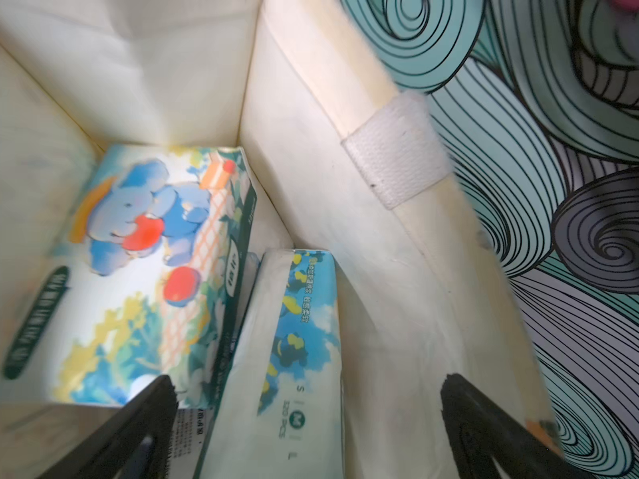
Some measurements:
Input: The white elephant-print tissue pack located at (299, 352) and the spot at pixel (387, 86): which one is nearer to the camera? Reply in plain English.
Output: The spot at pixel (387, 86), I think.
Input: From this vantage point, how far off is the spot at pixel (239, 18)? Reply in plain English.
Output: 0.115 metres, roughly.
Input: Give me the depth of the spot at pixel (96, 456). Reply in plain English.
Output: 0.062 metres or so.
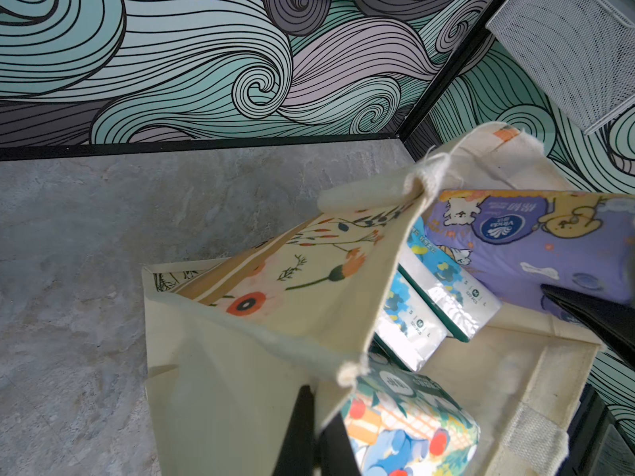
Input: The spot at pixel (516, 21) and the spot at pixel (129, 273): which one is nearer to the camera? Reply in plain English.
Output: The spot at pixel (129, 273), I think.
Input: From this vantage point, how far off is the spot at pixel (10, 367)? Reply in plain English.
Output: 0.259 metres, roughly.
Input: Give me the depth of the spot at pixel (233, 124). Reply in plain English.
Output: 0.531 metres or so.
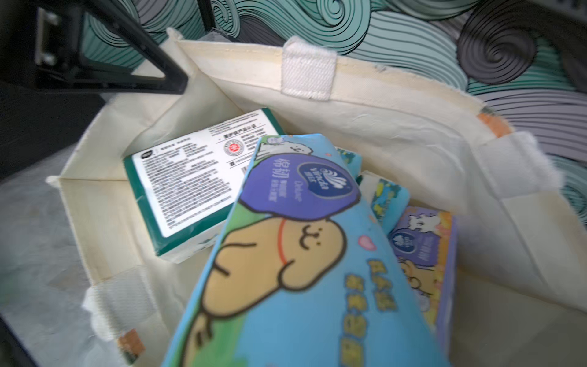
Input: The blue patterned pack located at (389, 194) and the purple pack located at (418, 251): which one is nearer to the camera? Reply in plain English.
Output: The purple pack, I think.
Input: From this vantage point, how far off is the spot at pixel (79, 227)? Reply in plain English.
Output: 0.147 metres, roughly.
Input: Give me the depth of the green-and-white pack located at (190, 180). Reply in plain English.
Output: 0.164 metres or so.
